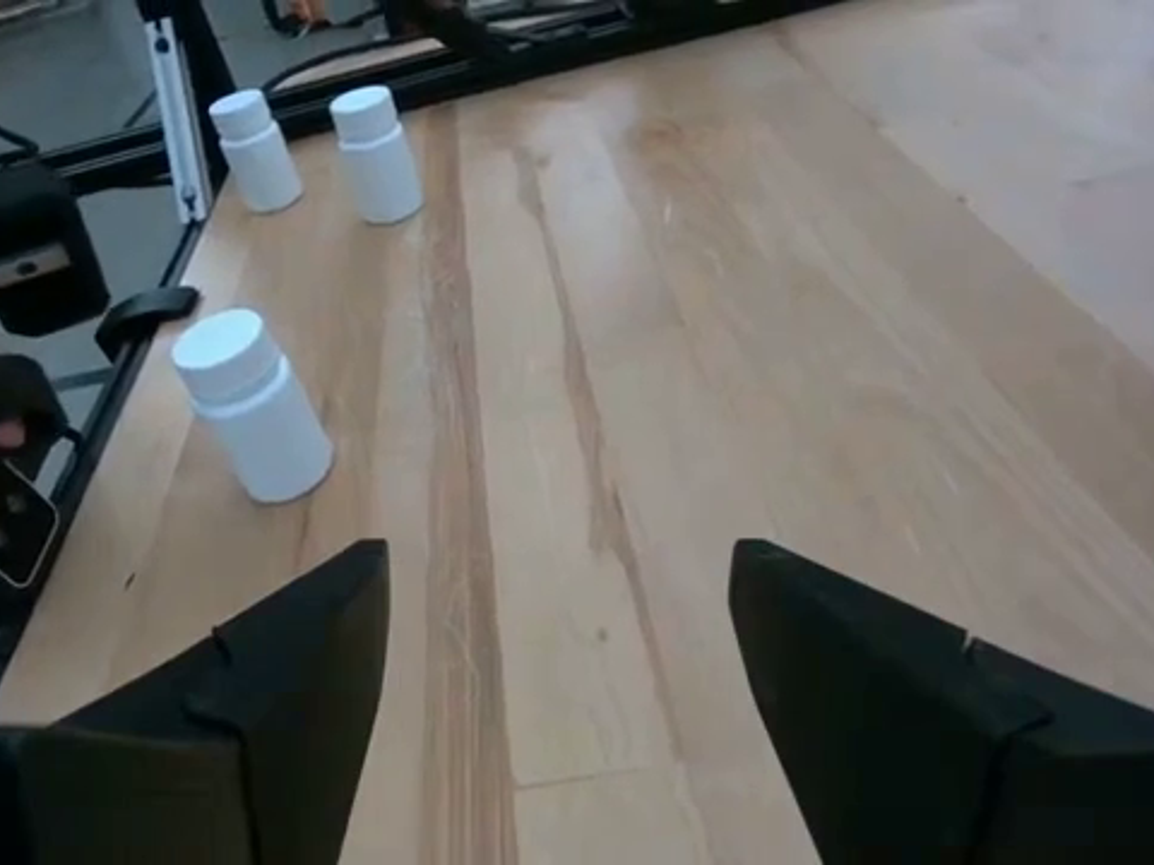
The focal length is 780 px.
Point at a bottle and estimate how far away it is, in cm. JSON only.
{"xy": [251, 404], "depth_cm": 28.7}
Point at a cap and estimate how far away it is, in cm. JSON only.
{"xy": [224, 356], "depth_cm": 27.7}
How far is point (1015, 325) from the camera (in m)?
0.297
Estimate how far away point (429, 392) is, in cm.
34.8
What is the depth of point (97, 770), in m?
0.041
